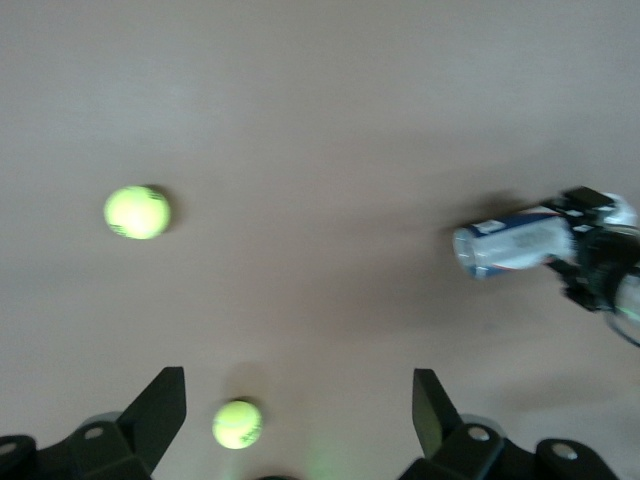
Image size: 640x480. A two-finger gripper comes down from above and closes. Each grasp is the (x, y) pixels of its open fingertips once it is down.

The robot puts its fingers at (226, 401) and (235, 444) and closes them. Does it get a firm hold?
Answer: Yes

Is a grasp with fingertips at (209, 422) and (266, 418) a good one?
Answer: Yes

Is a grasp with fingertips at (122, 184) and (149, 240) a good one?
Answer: Yes

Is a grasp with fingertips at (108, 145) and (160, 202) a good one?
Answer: No

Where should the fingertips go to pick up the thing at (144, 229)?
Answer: [[120, 181], [161, 239]]

